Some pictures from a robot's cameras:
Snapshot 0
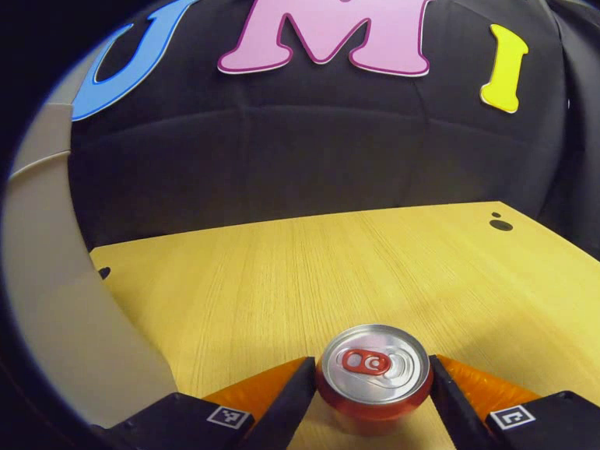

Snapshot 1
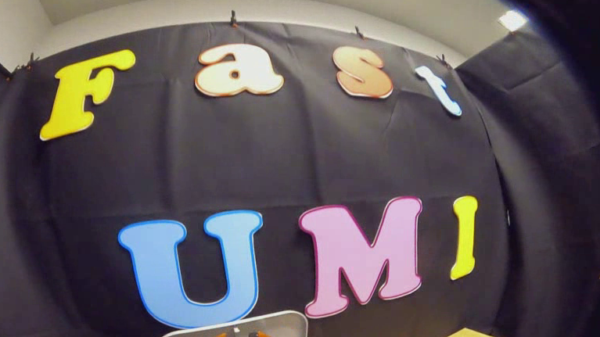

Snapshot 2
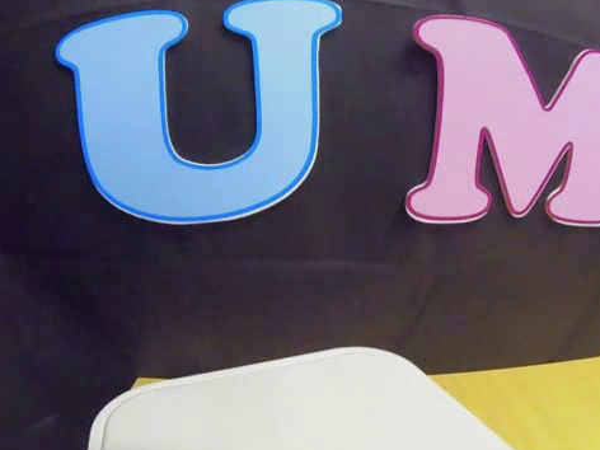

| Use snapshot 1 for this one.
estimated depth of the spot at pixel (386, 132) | 70.6 cm. |
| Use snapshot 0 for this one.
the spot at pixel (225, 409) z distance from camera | 7.2 cm. |
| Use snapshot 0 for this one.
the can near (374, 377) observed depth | 9.5 cm. |
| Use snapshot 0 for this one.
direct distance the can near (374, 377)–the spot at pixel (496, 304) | 25.6 cm. |
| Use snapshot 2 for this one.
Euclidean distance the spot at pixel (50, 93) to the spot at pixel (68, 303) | 35.5 cm. |
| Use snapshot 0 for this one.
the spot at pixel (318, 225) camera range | 47.8 cm. |
